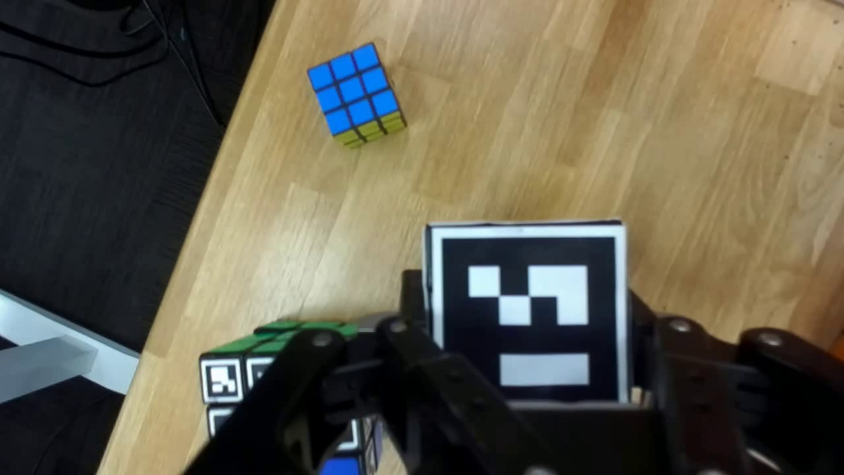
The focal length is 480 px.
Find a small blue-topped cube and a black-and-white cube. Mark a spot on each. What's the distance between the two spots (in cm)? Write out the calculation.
Small blue-topped cube: at (350, 83), depth ≈ 18.5 cm
Black-and-white cube: at (525, 281), depth ≈ 12.7 cm
Gap across the image ≈ 8.9 cm
Depth gap = 18.5 - 12.7 = 5.8 cm
Straight-line distance = sqrt(gap across the image^2 + depth gap^2) = sqrt(8.9^2 + 5.8^2) = 10.6 cm
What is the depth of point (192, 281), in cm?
22.9
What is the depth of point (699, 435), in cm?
7.8
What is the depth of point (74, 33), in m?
1.027
